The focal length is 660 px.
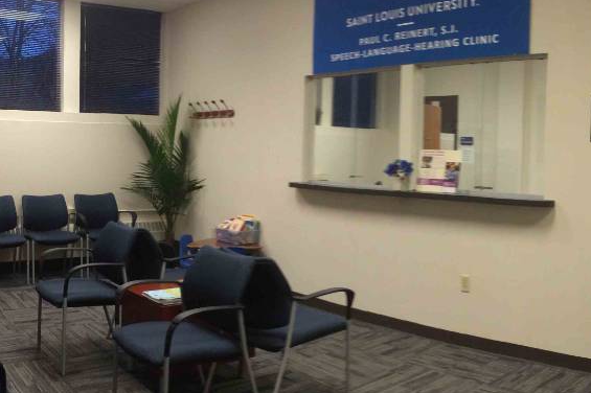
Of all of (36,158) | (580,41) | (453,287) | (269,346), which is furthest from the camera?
(36,158)

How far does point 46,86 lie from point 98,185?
1.21 meters

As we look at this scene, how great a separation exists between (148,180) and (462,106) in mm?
3660

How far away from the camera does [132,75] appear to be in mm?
7984

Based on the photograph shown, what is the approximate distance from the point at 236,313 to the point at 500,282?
2.07m

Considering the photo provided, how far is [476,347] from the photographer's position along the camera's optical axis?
451 centimetres

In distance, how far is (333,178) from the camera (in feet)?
20.1

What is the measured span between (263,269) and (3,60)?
5318 mm

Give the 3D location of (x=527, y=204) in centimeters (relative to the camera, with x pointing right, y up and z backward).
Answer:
(149, -5, -412)

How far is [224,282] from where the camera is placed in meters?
3.25

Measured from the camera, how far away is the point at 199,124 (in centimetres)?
752

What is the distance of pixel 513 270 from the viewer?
4306 millimetres

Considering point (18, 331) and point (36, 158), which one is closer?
point (18, 331)

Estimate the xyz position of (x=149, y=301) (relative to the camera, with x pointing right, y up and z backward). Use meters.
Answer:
(-0.84, -0.61, -3.90)

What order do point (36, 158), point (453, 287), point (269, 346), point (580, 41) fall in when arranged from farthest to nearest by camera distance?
point (36, 158) > point (453, 287) > point (580, 41) > point (269, 346)

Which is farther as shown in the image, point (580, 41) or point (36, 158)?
point (36, 158)

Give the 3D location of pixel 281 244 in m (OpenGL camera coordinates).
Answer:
(-0.12, -0.44, -6.16)

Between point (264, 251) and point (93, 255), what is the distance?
2004 millimetres

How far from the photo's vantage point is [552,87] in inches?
161

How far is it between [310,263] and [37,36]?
13.4ft

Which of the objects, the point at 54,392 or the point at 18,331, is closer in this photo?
the point at 54,392

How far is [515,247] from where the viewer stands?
4298 mm

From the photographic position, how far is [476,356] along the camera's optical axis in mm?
4353
